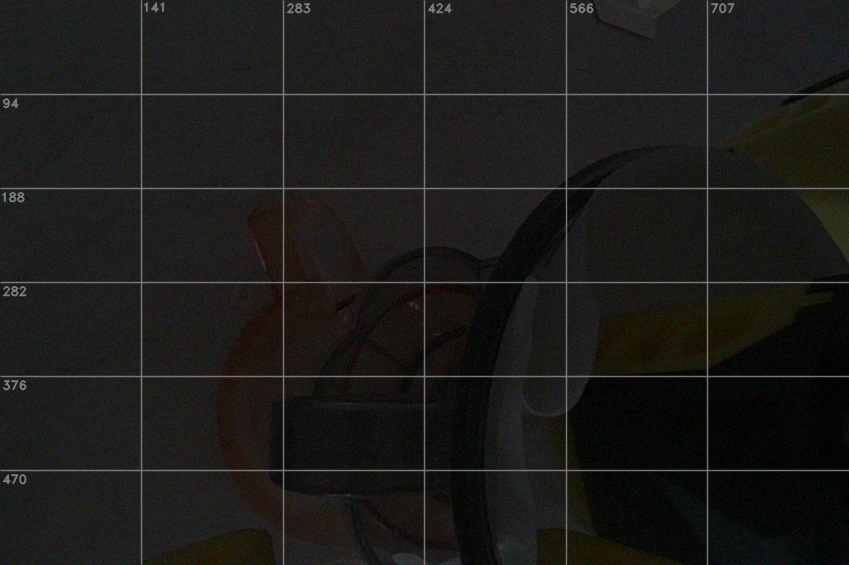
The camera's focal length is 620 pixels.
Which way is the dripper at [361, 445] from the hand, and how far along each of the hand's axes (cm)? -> left 0.8, up 0.2, forward 2.6
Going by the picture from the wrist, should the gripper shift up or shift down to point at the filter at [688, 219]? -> up
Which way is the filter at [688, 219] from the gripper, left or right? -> right
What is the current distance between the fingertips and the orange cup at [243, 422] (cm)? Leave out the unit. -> 14.9
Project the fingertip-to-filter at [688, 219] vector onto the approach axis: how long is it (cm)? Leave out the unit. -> 4.4
